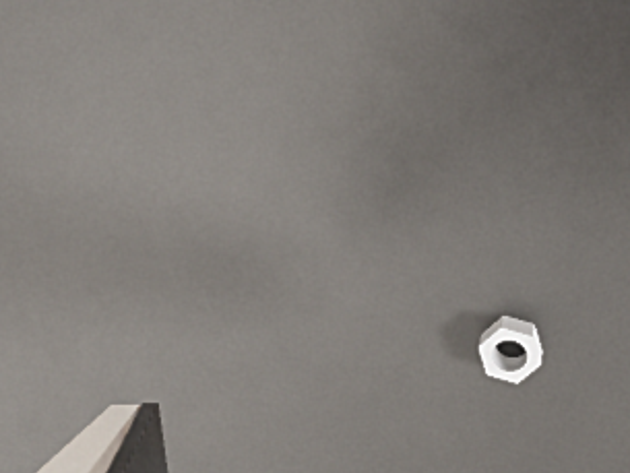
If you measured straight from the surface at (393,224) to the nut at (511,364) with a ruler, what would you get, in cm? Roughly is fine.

3

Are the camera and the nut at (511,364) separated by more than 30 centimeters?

no

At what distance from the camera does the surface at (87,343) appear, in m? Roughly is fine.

0.20

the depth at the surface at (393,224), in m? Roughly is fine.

0.17

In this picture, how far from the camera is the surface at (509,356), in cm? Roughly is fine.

18

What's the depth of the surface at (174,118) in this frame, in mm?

177

